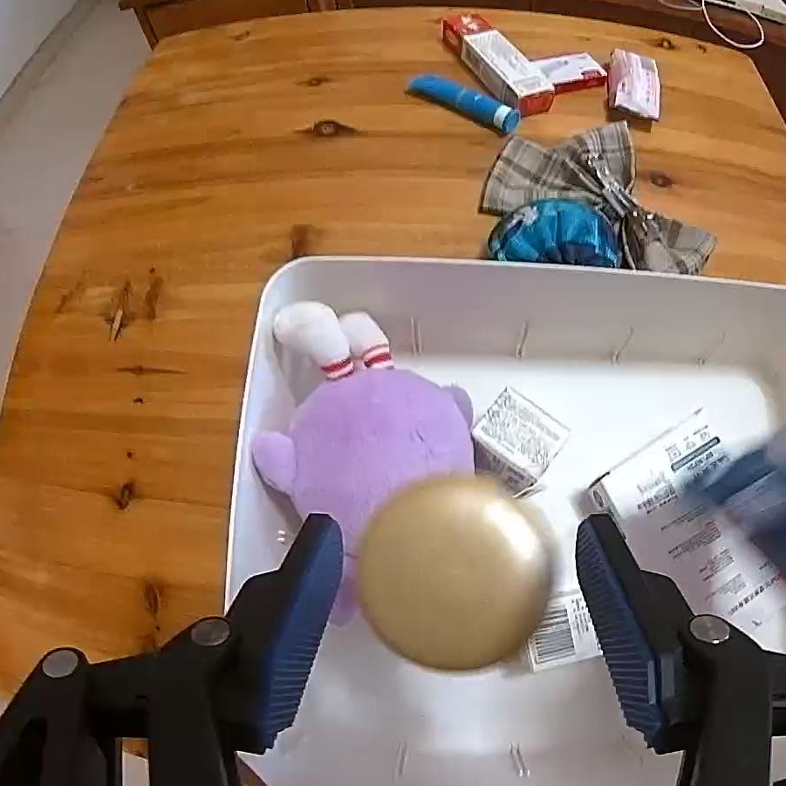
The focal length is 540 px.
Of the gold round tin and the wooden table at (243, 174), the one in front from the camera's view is the gold round tin.
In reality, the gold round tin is 4.3 cm wide.
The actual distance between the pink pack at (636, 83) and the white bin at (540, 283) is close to 23.8 cm.
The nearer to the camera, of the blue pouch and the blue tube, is the blue pouch.
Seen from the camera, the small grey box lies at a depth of 24.7 cm.
